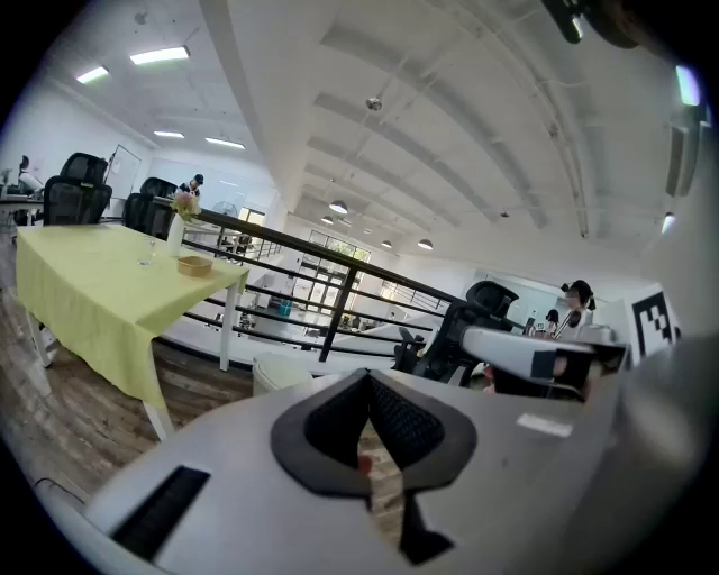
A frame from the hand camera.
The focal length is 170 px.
Where along the depth axis is the spot at column 379, row 134, counting from the camera?
a. 1.34 m
b. 2.81 m
c. 5.88 m
d. 12.33 m
Answer: b
If you measured from the camera, would the spot at column 380, row 209 or the spot at column 516, row 237 be closer?
a. the spot at column 380, row 209
b. the spot at column 516, row 237
Answer: b
Along the viewing direction, how far away is the spot at column 431, row 153?
a. 0.90 m
b. 1.62 m
c. 2.92 m
Answer: c
Is the spot at column 370, row 176 or the spot at column 454, row 304 the nearer one?
a. the spot at column 454, row 304
b. the spot at column 370, row 176
Answer: a
Estimate the camera's range to the spot at column 464, row 161.
a. 0.47 m
b. 2.73 m
c. 0.84 m
d. 1.51 m
Answer: b
What's the distance between the spot at column 431, row 153 and the spot at column 379, row 134?
a. 0.56 m
b. 1.19 m
c. 2.52 m
d. 0.26 m
Answer: b
